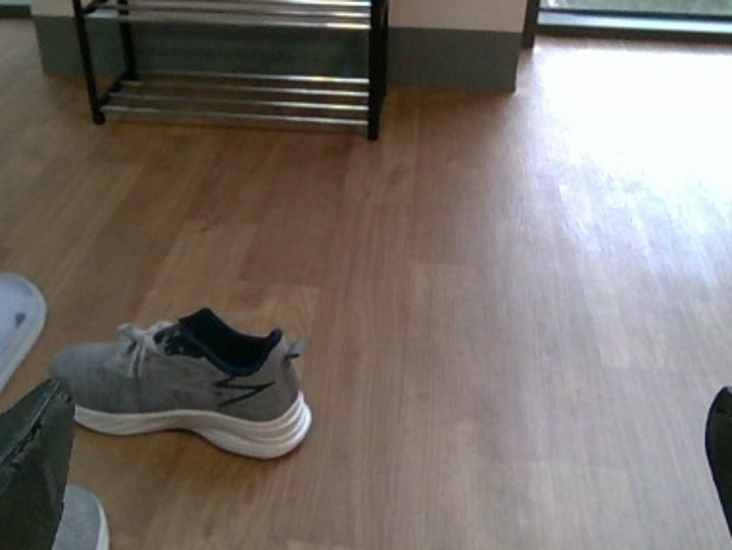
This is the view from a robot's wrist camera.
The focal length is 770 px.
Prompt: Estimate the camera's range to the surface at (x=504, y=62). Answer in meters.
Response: roughly 1.5 m

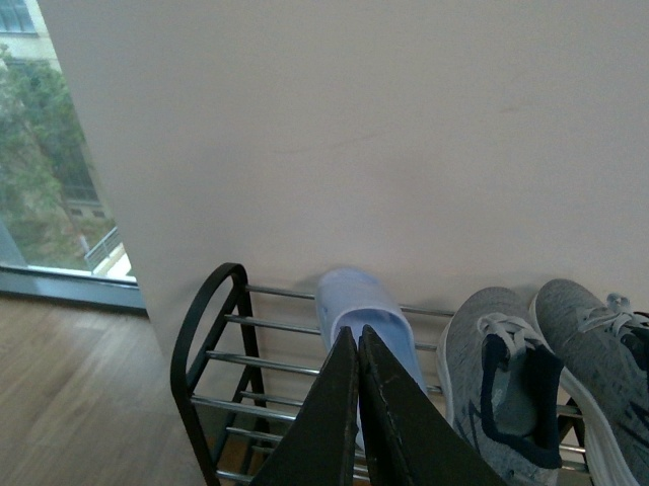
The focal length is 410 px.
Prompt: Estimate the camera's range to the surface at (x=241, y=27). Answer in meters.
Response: roughly 0.4 m

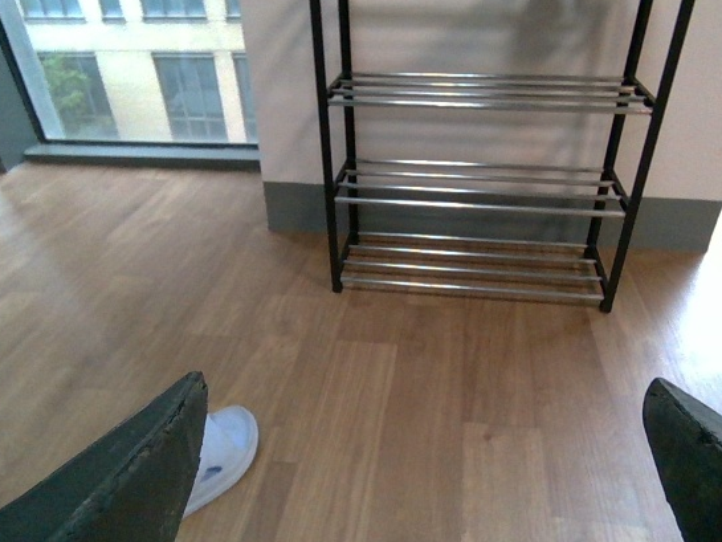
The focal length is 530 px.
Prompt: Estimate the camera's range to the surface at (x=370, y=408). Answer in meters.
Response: roughly 0.8 m

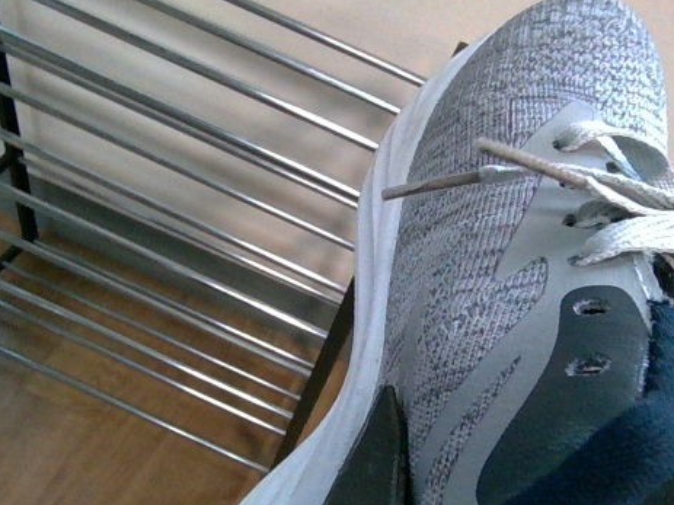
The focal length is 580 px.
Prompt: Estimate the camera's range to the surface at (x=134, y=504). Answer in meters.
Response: roughly 0.7 m

